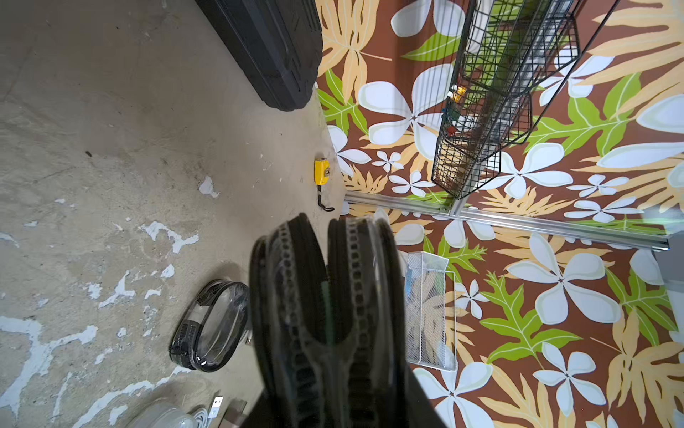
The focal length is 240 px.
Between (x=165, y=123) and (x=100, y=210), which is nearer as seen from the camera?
(x=100, y=210)

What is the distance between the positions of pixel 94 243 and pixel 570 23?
58.2cm

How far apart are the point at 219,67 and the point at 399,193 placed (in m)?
0.682

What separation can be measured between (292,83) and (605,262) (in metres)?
0.979

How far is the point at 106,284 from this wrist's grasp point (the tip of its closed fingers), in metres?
0.231

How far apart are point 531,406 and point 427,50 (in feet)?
2.648

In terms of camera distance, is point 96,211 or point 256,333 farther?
point 96,211

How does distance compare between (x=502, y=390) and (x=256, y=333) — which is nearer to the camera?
(x=256, y=333)

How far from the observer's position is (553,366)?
24.43 inches

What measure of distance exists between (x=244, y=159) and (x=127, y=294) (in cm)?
19.8

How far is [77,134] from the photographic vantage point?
0.576ft

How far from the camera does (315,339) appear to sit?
2.41 inches

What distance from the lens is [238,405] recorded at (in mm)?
425

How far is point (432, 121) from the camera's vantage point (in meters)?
0.553

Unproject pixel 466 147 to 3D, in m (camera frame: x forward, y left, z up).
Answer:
(0.568, -0.299, 0.142)

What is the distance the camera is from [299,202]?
0.535 meters

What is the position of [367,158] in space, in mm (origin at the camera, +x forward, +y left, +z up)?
(732, -84, 153)

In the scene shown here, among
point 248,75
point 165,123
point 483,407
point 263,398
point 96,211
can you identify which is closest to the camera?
point 263,398

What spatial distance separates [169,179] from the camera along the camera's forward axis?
0.246 meters

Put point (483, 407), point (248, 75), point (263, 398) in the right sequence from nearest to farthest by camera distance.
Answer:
point (263, 398) → point (248, 75) → point (483, 407)

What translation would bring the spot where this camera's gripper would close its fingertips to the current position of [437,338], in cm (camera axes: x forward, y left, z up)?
(59.9, -28.3, -29.4)

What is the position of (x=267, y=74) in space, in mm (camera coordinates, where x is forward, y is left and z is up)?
(302, 91, 161)

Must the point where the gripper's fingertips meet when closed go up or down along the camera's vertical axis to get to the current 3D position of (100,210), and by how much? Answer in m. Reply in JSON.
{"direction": "up", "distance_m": 0.051}

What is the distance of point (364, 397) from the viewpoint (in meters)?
0.056

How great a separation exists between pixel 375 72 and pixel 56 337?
550 mm

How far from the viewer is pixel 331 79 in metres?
0.529

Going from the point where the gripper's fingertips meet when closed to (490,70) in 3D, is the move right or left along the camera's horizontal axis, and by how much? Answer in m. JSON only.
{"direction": "right", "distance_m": 0.254}
